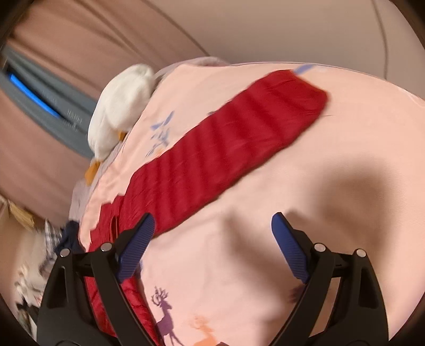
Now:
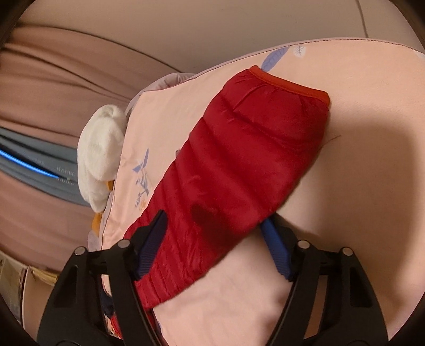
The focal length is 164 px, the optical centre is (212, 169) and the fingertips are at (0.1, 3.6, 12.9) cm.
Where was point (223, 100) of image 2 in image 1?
[264, 82]
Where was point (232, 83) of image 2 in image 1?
[274, 73]
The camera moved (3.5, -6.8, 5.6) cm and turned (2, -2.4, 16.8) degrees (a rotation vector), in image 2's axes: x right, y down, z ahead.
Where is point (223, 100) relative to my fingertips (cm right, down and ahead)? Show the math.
In image 1: (264, 82)
Lens distortion: too large to triangulate
Depth ≈ 14.3 cm
Right of the camera ≈ 1.0 cm
Down from the camera ≈ -6.4 cm
From the fingertips = (right, down, depth) - fingertips = (1.0, -6.4, 14.3) - (0.1, 3.6, 12.9) = (0.9, -10.0, 1.4) cm
Would closing now pinch that exact spot? no
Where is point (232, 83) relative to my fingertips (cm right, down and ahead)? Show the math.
In image 1: (274, 73)
Lens distortion: too large to triangulate
Depth ≈ 13.7 cm
Right of the camera ≈ 1.8 cm
Down from the camera ≈ -8.0 cm
From the fingertips = (right, down, depth) - fingertips = (1.8, -8.0, 13.7) - (0.1, 3.6, 12.9) = (1.7, -11.6, 0.8) cm
Would closing now pinch that exact spot? no
